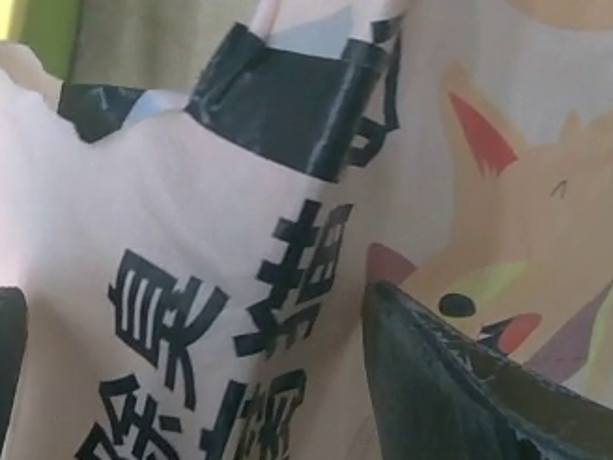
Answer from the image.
Gripper needs to go left or right to reach the bag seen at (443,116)?
Answer: right
